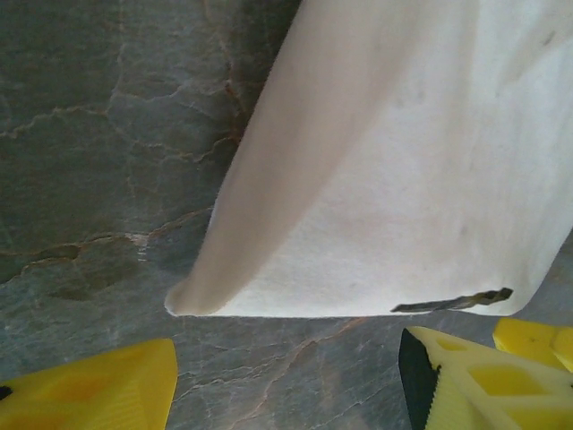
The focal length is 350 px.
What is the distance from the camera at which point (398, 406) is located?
27.5 cm

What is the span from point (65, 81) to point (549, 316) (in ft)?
1.640

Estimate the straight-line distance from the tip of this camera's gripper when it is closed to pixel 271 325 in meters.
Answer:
0.056

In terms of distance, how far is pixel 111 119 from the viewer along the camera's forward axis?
83mm

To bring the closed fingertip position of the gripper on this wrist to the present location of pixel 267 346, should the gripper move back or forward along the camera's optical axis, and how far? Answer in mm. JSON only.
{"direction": "forward", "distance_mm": 59}

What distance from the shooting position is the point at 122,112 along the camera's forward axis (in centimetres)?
8.3

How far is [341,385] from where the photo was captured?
0.207 meters

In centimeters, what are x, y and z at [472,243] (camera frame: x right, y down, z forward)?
(8.5, 1.2, 15.6)

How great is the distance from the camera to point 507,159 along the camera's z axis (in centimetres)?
14.8

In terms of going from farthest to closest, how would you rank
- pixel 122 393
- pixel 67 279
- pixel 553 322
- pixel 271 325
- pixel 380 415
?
pixel 553 322 > pixel 380 415 > pixel 271 325 > pixel 67 279 > pixel 122 393

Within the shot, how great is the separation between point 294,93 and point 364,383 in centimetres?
19.9

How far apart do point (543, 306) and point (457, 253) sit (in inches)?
11.83

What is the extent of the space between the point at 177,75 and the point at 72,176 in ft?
0.115

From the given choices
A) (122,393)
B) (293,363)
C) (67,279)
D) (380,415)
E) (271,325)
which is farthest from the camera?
(380,415)

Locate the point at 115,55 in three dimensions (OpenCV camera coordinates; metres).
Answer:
(-0.037, -0.035, 0.077)

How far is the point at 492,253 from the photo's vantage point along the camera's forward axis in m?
0.173

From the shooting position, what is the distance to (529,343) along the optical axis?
0.793 ft

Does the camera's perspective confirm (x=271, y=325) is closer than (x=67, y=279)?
No

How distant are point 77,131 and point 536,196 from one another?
0.205 metres

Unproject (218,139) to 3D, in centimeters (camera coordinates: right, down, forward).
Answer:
(-1.8, -2.1, 9.9)

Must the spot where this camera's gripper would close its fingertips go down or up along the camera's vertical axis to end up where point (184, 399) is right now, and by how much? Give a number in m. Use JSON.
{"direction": "down", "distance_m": 0.039}

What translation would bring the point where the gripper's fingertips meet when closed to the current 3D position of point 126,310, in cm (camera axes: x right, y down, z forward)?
(-4.9, -0.5, 1.5)

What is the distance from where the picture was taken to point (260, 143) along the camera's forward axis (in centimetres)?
9.3

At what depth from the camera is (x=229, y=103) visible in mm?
96

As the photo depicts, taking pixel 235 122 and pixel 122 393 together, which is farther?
pixel 235 122

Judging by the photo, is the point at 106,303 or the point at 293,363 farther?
the point at 293,363

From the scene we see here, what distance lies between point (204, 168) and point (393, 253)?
0.071 m
